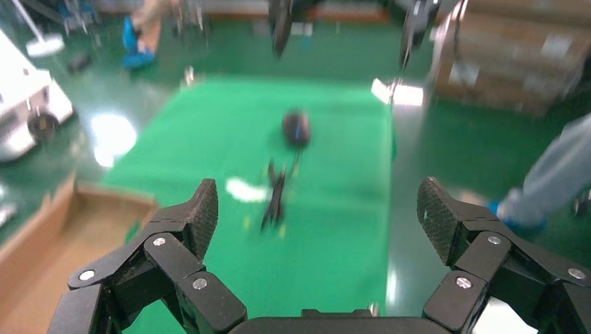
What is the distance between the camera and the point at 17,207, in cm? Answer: 175.6 cm.
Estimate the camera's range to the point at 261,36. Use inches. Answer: Roughly 122.3 in.
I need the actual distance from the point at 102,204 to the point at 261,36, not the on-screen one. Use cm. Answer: Around 286.1 cm, point to point.
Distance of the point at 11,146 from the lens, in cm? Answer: About 203.1 cm from the camera.
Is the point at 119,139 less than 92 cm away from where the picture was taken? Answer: No
